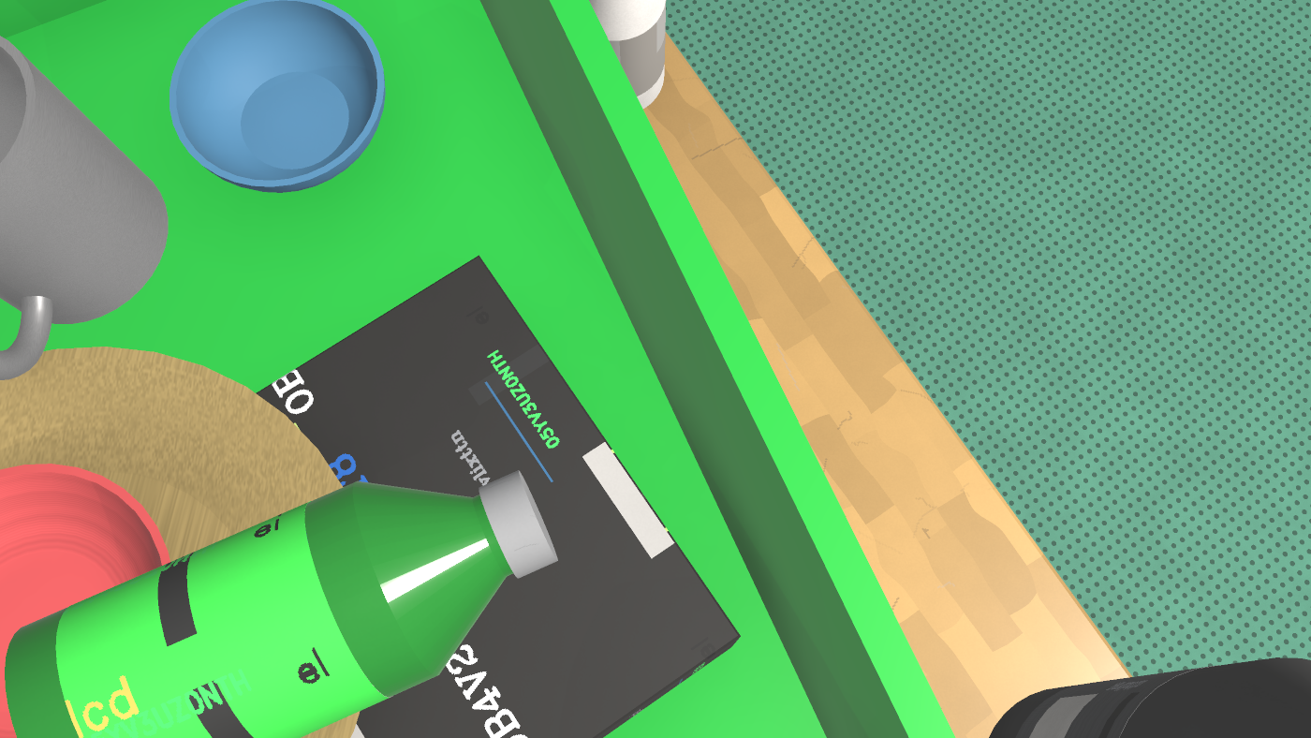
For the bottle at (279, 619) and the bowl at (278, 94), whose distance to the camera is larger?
The bowl.
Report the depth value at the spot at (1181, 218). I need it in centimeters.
About 134.2 centimetres.
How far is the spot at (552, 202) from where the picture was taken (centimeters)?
About 57.5 centimetres.
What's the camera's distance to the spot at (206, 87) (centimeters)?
About 57.2 centimetres.
